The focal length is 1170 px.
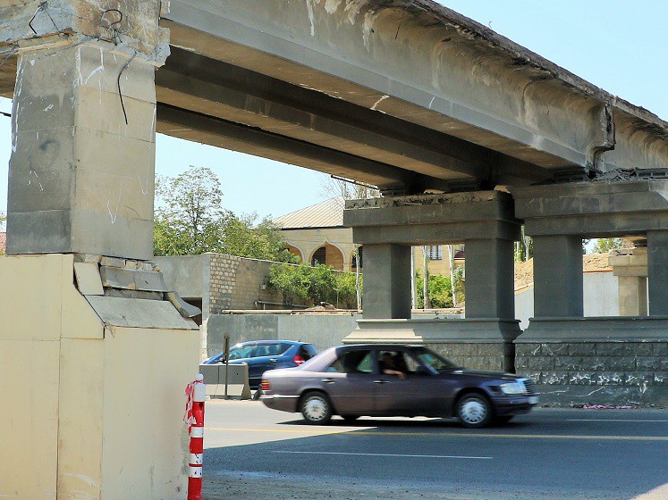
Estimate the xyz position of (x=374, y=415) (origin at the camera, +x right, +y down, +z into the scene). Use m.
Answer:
(0.68, 2.89, 21.15)

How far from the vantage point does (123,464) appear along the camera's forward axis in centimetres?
978

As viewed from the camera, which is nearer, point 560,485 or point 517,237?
point 560,485

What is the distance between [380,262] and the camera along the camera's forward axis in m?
28.9

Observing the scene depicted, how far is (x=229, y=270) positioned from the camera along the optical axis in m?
49.9

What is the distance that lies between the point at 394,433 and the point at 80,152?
10999 mm

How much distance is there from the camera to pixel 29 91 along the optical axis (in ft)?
33.9

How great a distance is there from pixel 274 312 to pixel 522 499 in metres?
37.7

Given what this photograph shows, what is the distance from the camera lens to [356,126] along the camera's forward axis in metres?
21.9

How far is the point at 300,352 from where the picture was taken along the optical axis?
3450cm

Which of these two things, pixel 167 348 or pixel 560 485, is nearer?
pixel 167 348

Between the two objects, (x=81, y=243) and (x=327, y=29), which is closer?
(x=81, y=243)

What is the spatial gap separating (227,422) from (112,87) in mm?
13305

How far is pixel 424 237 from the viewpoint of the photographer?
91.7 ft

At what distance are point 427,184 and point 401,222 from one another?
1.14m

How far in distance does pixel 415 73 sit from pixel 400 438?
5.73 meters

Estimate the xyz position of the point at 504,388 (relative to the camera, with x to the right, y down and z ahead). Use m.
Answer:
(2.83, 2.30, 20.39)

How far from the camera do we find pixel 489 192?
89.2 ft

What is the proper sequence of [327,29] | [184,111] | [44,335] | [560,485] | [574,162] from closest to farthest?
[44,335], [560,485], [327,29], [184,111], [574,162]

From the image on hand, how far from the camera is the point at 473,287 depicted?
28081 mm

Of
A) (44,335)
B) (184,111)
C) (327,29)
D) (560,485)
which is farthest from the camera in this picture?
(184,111)

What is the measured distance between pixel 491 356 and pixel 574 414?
381 cm

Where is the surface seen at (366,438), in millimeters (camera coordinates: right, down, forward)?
(477, 2946, 18927)
